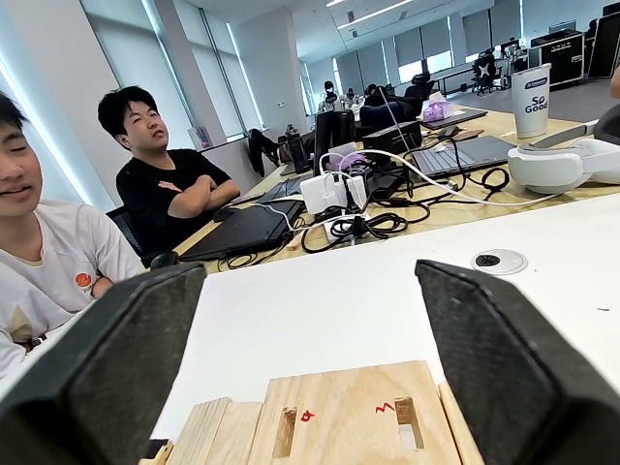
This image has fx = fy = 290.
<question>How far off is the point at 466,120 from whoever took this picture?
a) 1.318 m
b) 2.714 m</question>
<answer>a)</answer>
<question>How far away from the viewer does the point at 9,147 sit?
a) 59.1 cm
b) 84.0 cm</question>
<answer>a)</answer>
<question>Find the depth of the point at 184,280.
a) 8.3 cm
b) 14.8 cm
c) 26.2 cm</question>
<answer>a)</answer>
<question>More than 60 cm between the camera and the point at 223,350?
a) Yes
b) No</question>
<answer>b)</answer>
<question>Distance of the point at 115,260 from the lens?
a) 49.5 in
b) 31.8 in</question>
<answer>b)</answer>
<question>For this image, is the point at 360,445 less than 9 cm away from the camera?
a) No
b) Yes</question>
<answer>a)</answer>
